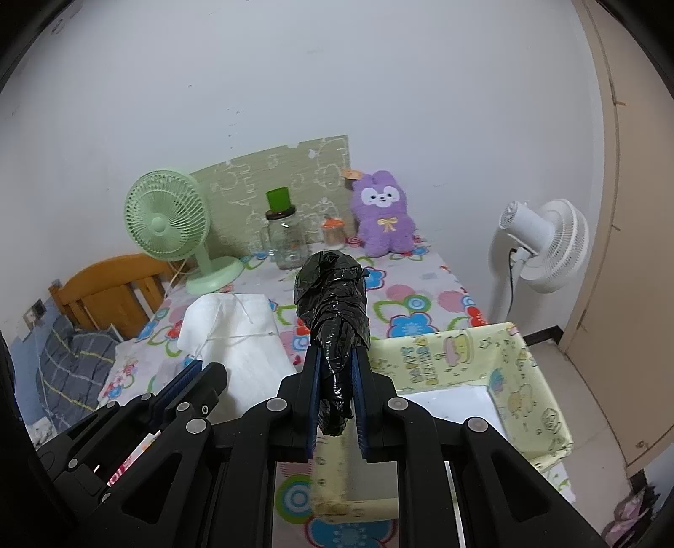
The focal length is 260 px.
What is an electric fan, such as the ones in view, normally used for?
Circulating air for cooling.
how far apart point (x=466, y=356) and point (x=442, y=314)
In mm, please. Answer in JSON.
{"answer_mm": 165}
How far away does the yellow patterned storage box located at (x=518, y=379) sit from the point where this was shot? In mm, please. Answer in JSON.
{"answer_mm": 193}
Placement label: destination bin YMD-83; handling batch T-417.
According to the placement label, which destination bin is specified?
The specified destination bin is YMD-83.
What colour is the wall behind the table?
White or pale grey.
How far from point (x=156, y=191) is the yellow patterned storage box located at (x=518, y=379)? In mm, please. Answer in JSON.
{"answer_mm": 649}
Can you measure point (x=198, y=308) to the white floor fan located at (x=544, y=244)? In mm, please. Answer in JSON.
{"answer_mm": 778}
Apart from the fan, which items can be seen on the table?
A plush toy, two jars, a patterned open box, a folded cloth and a board leaning against the wall are on the table.
